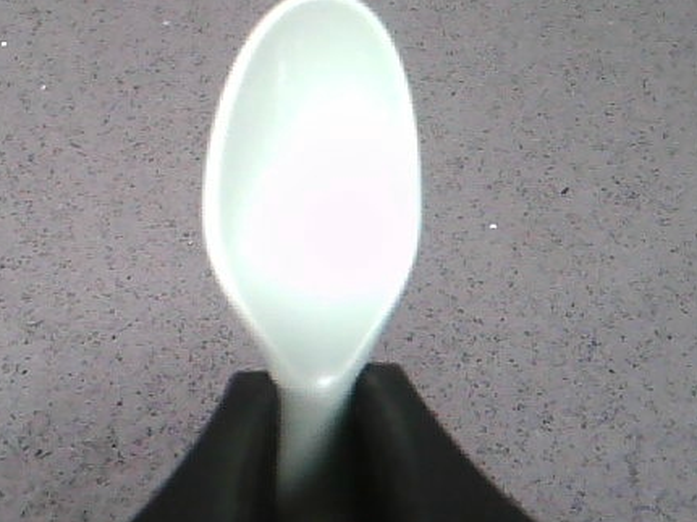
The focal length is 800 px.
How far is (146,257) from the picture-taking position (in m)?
0.41

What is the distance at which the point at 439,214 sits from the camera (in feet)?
1.49

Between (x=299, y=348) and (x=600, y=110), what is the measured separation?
0.44 metres

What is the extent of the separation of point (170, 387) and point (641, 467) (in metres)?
0.24

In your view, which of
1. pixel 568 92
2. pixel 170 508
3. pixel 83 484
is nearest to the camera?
pixel 170 508

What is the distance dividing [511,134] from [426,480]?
42.3cm

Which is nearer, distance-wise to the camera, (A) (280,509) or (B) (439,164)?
(A) (280,509)

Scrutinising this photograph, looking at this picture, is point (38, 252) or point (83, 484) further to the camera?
point (38, 252)

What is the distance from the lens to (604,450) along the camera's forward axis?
0.41 metres

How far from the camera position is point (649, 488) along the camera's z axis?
41.0 centimetres

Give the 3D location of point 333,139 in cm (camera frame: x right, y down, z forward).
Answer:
(-0.2, -1.8, 11.5)

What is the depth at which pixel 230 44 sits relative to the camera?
477 millimetres

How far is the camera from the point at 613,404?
0.42 metres

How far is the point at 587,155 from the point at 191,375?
0.887 feet

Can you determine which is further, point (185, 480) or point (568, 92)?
point (568, 92)

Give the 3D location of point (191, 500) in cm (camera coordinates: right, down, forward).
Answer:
(-1.6, 2.4, 8.2)

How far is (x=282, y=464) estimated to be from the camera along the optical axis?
11.6 cm

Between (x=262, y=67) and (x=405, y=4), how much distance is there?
0.43m

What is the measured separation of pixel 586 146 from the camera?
492 mm

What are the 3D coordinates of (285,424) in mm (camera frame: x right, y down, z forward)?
(-9, 23, 116)

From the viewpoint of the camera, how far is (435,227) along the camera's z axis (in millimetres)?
450

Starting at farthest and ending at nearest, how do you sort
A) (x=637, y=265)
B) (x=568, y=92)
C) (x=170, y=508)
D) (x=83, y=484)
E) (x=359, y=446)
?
1. (x=568, y=92)
2. (x=637, y=265)
3. (x=83, y=484)
4. (x=359, y=446)
5. (x=170, y=508)

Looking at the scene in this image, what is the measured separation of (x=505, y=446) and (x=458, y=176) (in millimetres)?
154
